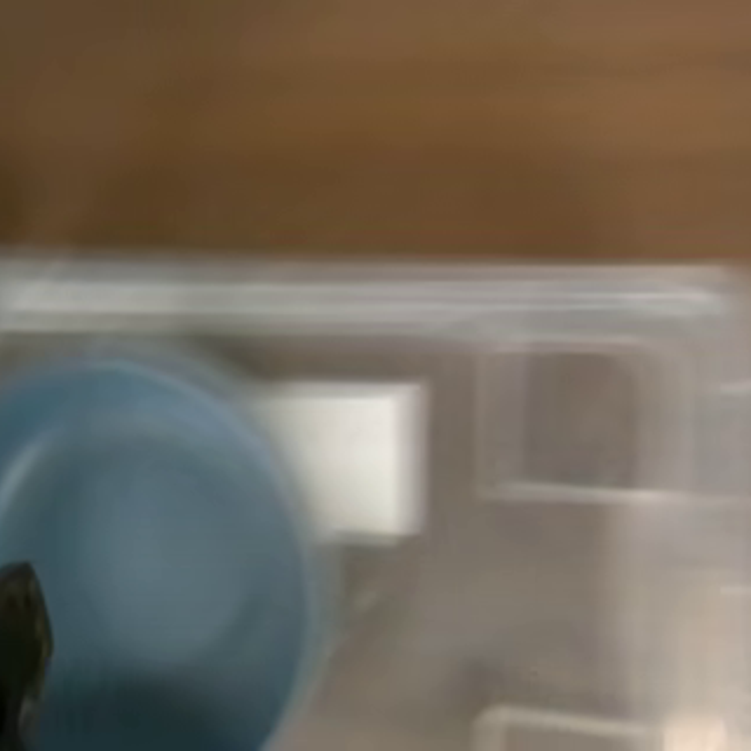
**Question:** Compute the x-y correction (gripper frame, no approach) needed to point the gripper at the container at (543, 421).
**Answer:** 5.9 centimeters to the right, 11.9 centimeters down

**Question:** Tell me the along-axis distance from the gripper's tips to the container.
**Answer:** 23.6 centimeters

